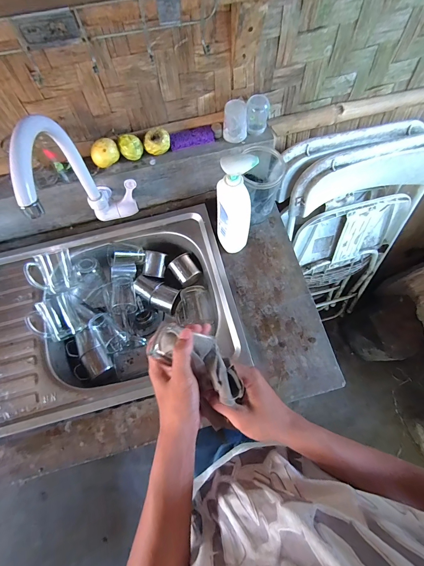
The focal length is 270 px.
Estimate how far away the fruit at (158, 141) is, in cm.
58.3
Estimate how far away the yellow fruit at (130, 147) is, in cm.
58.2
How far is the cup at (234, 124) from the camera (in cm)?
58.6
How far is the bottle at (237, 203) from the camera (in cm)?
53.0
